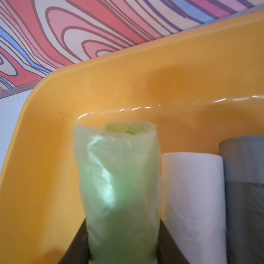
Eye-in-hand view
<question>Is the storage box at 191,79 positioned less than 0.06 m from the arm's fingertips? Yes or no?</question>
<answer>no</answer>
